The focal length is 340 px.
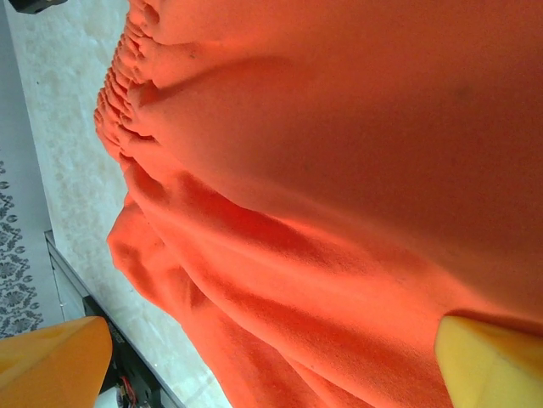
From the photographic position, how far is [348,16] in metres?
0.092

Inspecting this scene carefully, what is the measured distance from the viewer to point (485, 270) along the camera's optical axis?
0.255 ft

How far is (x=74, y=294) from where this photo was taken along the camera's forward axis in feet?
1.757

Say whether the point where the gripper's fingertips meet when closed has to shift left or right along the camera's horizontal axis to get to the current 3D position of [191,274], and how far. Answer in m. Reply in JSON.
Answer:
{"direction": "left", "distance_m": 0.037}

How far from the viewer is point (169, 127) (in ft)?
0.423

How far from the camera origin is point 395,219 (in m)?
0.089

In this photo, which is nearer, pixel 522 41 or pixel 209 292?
pixel 522 41

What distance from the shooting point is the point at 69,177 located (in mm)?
393

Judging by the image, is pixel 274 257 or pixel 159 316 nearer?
pixel 274 257

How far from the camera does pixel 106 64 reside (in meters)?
0.246

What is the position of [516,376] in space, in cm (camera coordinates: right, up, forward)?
(4.8, -3.3, 6.5)

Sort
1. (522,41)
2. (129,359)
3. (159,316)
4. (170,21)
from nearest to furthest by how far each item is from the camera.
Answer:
(522,41) → (170,21) → (159,316) → (129,359)

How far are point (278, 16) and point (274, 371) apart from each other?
0.451 ft

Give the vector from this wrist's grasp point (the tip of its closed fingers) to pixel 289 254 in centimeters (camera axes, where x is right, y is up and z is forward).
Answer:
(0.5, 2.0, 1.7)

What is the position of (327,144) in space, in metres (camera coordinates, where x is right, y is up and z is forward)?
(0.017, 0.019, 0.100)

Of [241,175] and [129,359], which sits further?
[129,359]

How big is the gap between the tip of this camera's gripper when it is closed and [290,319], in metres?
0.029

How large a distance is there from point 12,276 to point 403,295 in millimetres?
701

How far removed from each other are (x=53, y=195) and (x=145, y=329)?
0.285 metres

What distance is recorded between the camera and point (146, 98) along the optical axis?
0.140 metres

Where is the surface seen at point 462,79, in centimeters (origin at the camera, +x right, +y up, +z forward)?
(4.5, 3.0, 7.8)

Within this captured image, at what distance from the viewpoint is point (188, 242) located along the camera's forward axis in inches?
5.75

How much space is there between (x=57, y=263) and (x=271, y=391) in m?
0.573

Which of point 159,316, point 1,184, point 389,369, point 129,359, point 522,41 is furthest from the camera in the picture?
point 1,184

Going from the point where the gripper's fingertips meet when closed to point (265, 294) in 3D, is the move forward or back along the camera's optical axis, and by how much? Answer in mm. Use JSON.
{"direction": "forward", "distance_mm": 34}

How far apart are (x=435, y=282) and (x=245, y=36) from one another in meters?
0.095

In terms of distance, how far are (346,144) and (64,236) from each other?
0.505 meters
